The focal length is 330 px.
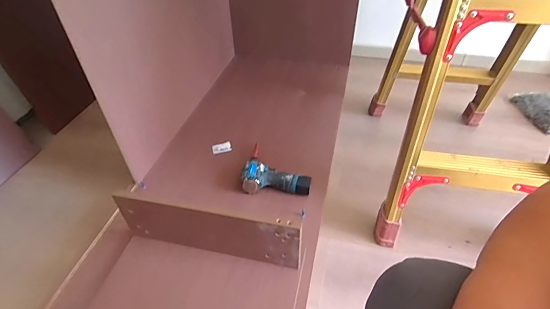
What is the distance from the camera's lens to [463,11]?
25.95 inches

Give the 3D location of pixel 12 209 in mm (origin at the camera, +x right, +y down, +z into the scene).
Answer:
(-911, 191, 1137)

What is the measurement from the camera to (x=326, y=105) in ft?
4.704

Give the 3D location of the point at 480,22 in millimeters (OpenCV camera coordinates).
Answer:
(410, -264, 656)

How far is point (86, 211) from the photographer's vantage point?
113.2cm

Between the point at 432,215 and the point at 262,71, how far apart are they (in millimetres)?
862

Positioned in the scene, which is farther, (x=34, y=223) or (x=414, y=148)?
(x=34, y=223)

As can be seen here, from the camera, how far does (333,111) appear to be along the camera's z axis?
143.4 cm

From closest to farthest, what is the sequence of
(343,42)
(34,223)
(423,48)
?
(423,48) < (34,223) < (343,42)

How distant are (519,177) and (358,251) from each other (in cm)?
43.1

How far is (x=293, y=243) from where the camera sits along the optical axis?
695 millimetres

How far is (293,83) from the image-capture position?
1.418m

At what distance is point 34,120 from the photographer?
1.504 metres

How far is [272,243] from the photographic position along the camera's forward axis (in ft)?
2.343

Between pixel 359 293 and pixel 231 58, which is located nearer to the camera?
pixel 359 293

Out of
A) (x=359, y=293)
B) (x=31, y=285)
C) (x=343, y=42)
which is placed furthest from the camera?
(x=343, y=42)

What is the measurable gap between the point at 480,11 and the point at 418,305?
59.6 centimetres

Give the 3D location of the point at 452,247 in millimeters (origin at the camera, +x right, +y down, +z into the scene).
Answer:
(495, 259, 915)

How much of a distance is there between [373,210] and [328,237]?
0.584 feet

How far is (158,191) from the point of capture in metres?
1.011

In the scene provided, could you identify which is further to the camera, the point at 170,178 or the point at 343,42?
the point at 343,42

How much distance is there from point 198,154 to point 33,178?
0.669 m

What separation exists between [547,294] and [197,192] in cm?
86.7
